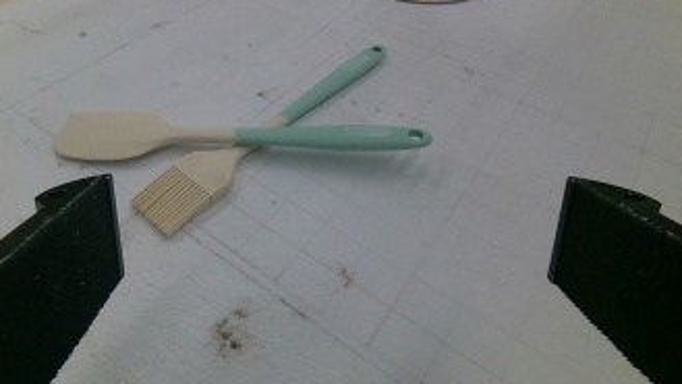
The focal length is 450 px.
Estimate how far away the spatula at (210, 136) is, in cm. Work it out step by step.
True size ≈ 21.1 cm
Edges: (57, 136), (430, 136)
Size in the image = 430 - 57 = 373 px
Depth = focal length · true size / size in the image = 450 · 21.1 / 373 = 25.5 cm
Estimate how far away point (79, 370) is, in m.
0.173
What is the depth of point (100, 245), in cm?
8.8
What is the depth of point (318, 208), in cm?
22.9
